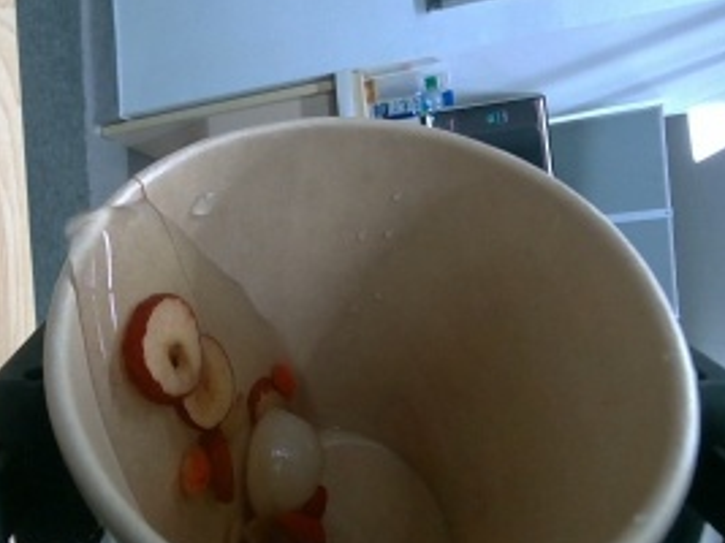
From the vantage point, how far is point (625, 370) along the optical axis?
0.081m

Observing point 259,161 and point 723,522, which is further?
point 259,161

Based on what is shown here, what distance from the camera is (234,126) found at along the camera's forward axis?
150.4cm

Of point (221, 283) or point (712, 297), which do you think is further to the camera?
point (712, 297)

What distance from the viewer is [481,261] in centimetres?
10.1

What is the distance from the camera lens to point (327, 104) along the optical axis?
145.6 centimetres

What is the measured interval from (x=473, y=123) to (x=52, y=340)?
70.36 inches

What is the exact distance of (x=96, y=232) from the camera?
0.244 ft

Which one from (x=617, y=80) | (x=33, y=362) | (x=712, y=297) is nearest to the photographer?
(x=33, y=362)

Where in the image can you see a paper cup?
[471, 300]

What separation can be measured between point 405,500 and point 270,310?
2.07 inches

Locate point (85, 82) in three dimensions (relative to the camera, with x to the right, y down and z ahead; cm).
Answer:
(-74.4, -50.9, 149.8)

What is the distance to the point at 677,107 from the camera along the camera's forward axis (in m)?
2.028

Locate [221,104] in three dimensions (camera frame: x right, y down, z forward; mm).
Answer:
(-370, -436, 1503)

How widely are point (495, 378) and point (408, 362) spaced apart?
0.082ft

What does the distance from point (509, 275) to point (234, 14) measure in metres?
1.564

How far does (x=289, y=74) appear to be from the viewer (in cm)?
145.8

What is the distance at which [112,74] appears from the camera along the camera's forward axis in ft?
5.039
